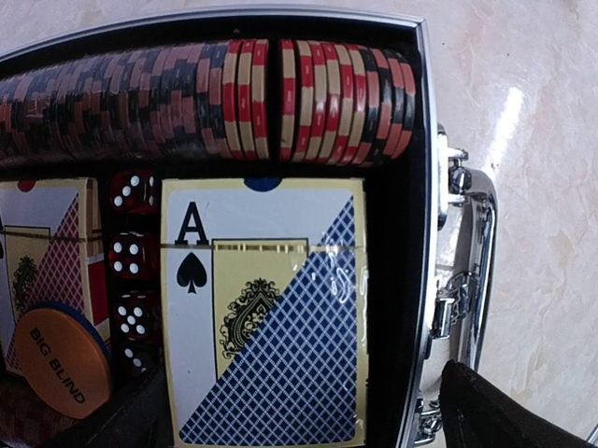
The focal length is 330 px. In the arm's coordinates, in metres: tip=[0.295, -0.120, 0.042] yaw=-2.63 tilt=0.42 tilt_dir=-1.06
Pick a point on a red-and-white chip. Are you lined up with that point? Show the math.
Red-and-white chip: pixel (290, 77)
Where the gripper would land: (304, 387)
Gap right in the picture ≈ -0.002 m
Gap up in the picture ≈ 0.089 m
Picture right, in the arm's axes = (cos(yaw), sin(yaw)) = (cos(-2.63), sin(-2.63)) = (-0.872, -0.490)
Picture up, in the arm's axes = (-sin(yaw), cos(yaw)) = (0.490, -0.872)
Move = gap right × picture right + gap up × picture up = -0.002 × (-0.872, -0.490) + 0.089 × (0.490, -0.872) = (0.045, -0.077) m
Target = tip + move = (0.295, -0.120) + (0.045, -0.077) = (0.340, -0.197) m
Distance to move = √(0.045² + (-0.077)²) = 0.089 m
Lined up (within 0.02 m)? 0.089 ≥ 0.02, so no
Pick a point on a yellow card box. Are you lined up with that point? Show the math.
Yellow card box: pixel (264, 260)
Where the gripper would land: (304, 387)
Gap right in the picture ≈ -0.011 m
Gap up in the picture ≈ 0.039 m
Picture right, in the arm's axes = (cos(yaw), sin(yaw)) = (cos(-2.63), sin(-2.63)) = (-0.872, -0.490)
Picture up, in the arm's axes = (-sin(yaw), cos(yaw)) = (0.490, -0.872)
Move = gap right × picture right + gap up × picture up = -0.011 × (-0.872, -0.490) + 0.039 × (0.490, -0.872) = (0.029, -0.029) m
Target = tip + move = (0.295, -0.120) + (0.029, -0.029) = (0.324, -0.149) m
Distance to move = √(0.029² + (-0.029)²) = 0.041 m
Lined up (within 0.02 m)? 0.041 ≥ 0.02, so no
